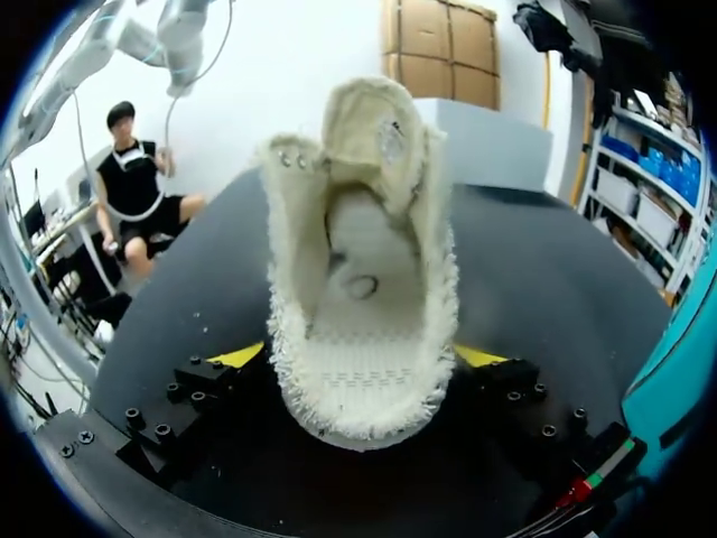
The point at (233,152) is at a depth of 132.9cm.
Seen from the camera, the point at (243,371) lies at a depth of 7.7cm.
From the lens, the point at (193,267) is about 18.2cm away.
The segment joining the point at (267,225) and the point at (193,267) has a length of 9.1cm.
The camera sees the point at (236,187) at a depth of 37.3cm.
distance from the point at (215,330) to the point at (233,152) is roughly 163.8cm
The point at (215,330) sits 12.8cm from the camera.
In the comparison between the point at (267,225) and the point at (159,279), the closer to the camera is the point at (159,279).
